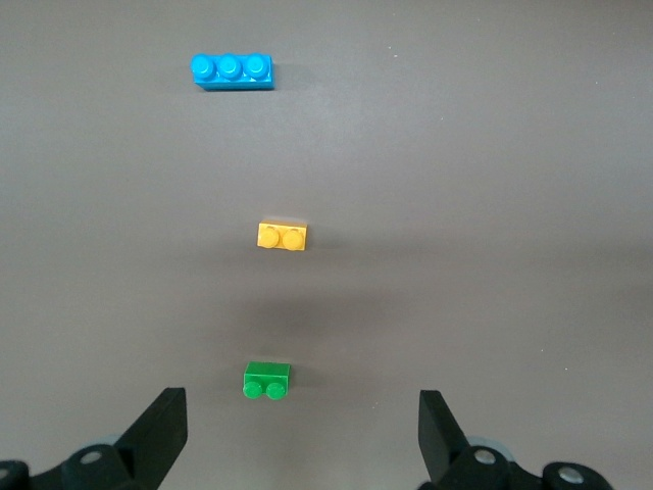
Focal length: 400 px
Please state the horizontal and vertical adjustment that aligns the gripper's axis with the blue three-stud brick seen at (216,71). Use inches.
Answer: left: 5.0, up: 9.8
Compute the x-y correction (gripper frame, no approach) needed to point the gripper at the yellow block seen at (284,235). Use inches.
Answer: left: 2.0, up: 1.9
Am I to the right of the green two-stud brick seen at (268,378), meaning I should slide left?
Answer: yes
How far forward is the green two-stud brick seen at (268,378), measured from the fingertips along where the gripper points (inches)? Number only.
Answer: 15.2
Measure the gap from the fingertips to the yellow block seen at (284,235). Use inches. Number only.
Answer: 14.4
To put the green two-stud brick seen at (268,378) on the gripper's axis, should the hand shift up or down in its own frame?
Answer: down
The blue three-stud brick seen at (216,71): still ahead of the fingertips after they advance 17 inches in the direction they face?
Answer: no
